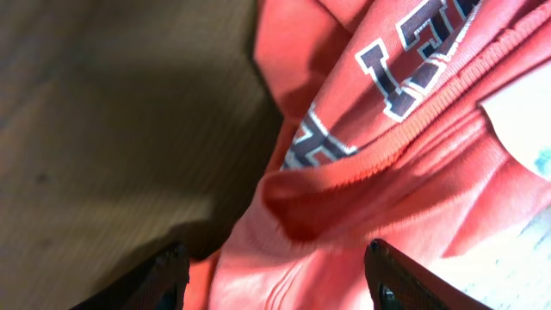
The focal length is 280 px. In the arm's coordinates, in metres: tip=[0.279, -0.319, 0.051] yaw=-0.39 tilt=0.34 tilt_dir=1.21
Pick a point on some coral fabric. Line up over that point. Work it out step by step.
Coral fabric: pixel (393, 169)
Where the gripper would land: (275, 224)
Offset right in the picture ≈ 0.049 m
Offset up in the picture ≈ 0.026 m
Picture right, in the arm's axes = (cos(yaw), sin(yaw)) = (cos(-0.39), sin(-0.39)) = (0.925, -0.380)
Picture up, in the arm's axes = (-sin(yaw), cos(yaw)) = (0.380, 0.925)
Move = offset right × picture right + offset up × picture up = 0.049 × (0.925, -0.380) + 0.026 × (0.380, 0.925) = (0.055, 0.005) m
Goal = tip + move = (0.279, -0.319) + (0.055, 0.005) = (0.334, -0.314) m
Length of the move = √(0.055² + 0.005²) = 0.055 m
Lined up before the move (within 0.02 m)? 0.055 ≥ 0.02, so no
